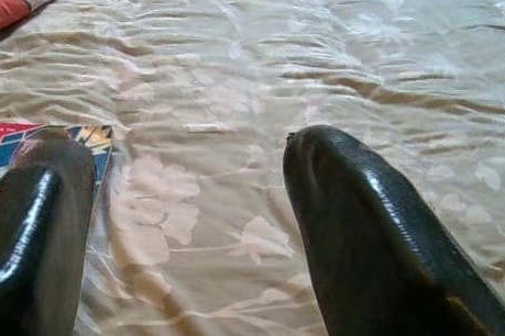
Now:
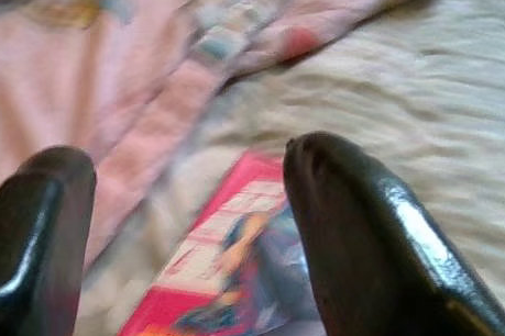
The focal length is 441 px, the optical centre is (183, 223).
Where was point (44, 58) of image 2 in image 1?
out of view
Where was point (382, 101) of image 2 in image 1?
[97, 46]
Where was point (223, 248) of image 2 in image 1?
out of view
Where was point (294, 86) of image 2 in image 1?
[10, 50]
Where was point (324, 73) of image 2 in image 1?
[39, 32]
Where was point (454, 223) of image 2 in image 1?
[153, 134]
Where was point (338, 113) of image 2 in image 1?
[54, 66]
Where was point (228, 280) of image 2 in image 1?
out of view
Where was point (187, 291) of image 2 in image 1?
out of view
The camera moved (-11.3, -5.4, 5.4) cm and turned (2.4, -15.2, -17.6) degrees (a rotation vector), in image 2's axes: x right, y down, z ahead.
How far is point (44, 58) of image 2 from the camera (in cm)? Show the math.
Same point in image 1: out of view, so can't triangulate
Estimated depth ~ 38.1 cm
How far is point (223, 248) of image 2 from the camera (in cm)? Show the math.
Same point in image 1: out of view, so can't triangulate
Estimated depth ~ 30.0 cm
